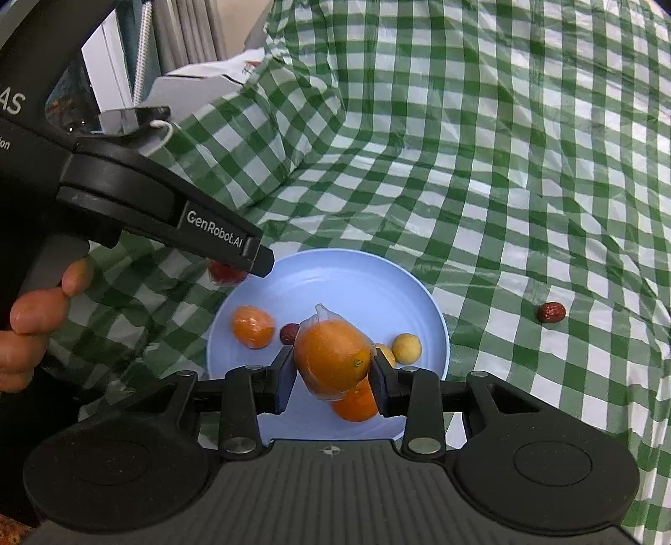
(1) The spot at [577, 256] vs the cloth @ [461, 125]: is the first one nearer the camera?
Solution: Yes.
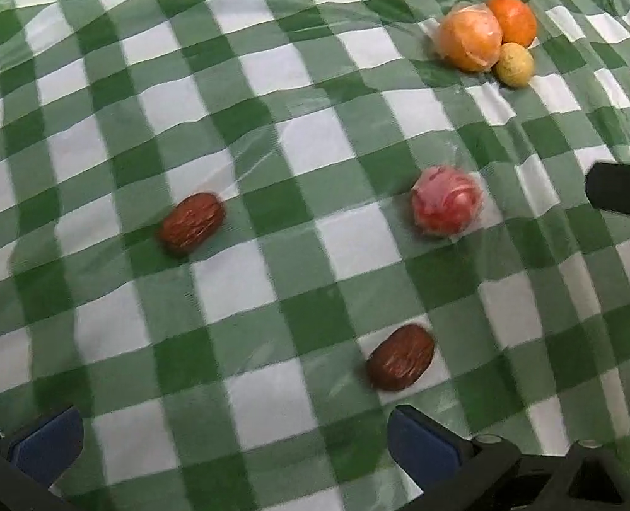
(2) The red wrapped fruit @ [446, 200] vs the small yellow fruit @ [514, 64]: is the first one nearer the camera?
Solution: Yes.
